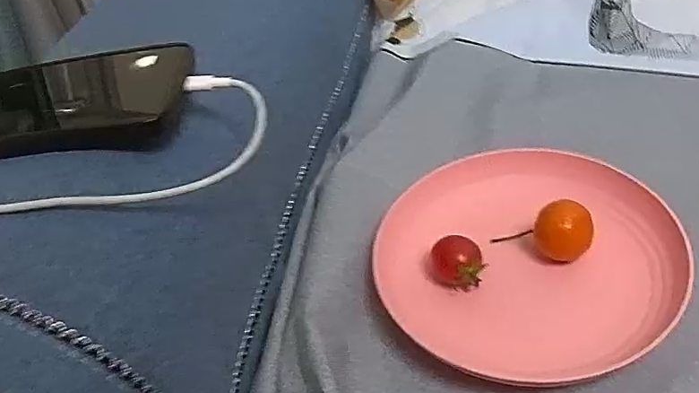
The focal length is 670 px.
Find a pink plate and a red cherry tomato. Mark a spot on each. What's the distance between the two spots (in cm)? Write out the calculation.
Pink plate: at (632, 336), depth ≈ 38.2 cm
Red cherry tomato: at (455, 258), depth ≈ 41.0 cm
Gap across the image ≈ 11.4 cm
Depth gap = 41.0 - 38.2 = 2.8 cm
Straight-line distance = sqrt(gap across the image^2 + depth gap^2) = sqrt(11.4^2 + 2.8^2) = 11.7 cm
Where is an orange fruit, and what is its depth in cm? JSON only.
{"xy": [564, 231], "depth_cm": 40.9}
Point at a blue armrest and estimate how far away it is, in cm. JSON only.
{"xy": [105, 283], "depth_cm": 26.5}
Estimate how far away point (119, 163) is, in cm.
29.8
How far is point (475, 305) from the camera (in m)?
0.41
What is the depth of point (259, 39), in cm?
41.7
